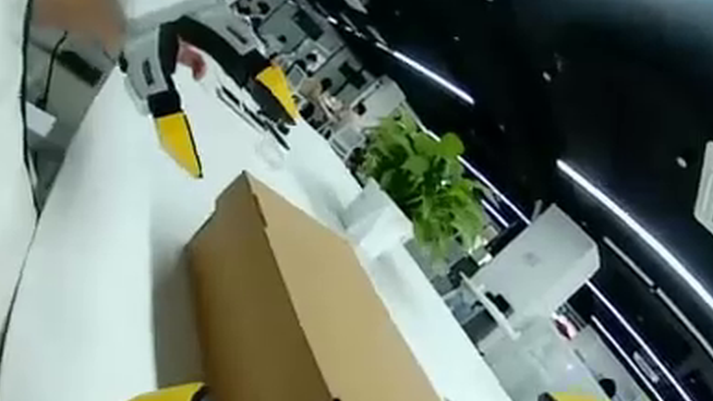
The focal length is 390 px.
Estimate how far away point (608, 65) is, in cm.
228.2
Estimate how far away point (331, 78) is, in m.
5.27
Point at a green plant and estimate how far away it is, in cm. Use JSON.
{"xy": [414, 167], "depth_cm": 81.9}
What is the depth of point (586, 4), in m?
2.01
